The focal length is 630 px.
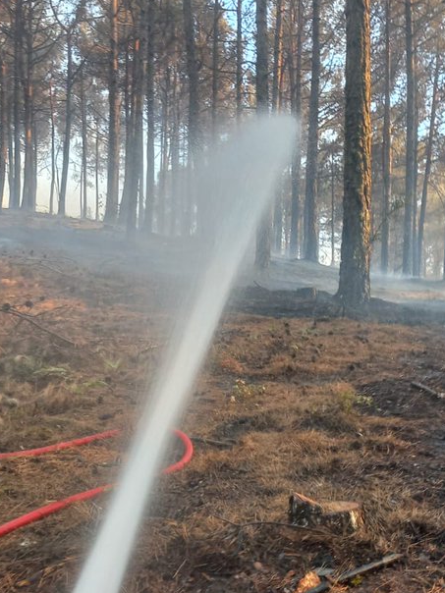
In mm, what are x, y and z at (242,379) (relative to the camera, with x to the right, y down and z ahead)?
(174, 765, 5620)

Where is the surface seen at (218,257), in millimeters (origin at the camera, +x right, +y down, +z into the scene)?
(-123, -930, 16664)

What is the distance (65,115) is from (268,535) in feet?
108

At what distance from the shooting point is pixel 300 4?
918 inches

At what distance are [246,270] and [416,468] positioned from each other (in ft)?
42.2

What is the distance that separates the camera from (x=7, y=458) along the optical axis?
3770mm

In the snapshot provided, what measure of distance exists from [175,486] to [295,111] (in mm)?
21449

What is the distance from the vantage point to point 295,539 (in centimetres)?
249

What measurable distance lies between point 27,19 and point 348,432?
23.5m

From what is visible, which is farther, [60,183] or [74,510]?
[60,183]

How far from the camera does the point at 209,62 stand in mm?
26431

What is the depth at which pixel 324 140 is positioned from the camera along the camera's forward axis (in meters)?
27.0

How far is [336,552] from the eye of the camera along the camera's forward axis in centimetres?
238

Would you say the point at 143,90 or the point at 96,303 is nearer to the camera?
the point at 96,303

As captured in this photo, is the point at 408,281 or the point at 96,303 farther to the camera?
the point at 408,281

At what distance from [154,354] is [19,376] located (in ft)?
4.77

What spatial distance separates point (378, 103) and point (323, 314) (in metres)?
19.1

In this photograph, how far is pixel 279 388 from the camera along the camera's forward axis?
17.0ft

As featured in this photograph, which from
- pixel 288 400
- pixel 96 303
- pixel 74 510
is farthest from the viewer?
pixel 96 303

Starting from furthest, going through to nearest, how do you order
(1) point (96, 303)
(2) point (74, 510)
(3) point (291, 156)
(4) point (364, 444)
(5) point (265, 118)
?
(3) point (291, 156)
(5) point (265, 118)
(1) point (96, 303)
(4) point (364, 444)
(2) point (74, 510)

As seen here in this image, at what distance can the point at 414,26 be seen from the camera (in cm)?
2200

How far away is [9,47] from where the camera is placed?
27.9 metres

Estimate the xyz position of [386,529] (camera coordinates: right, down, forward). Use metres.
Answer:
(0.69, 0.98, 2.54)
